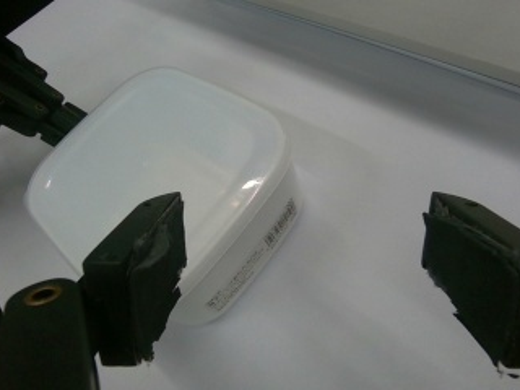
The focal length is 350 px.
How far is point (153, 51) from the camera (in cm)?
33.4
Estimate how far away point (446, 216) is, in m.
0.087
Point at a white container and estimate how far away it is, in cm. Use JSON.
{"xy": [174, 135], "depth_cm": 18.1}
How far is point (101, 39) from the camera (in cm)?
36.9
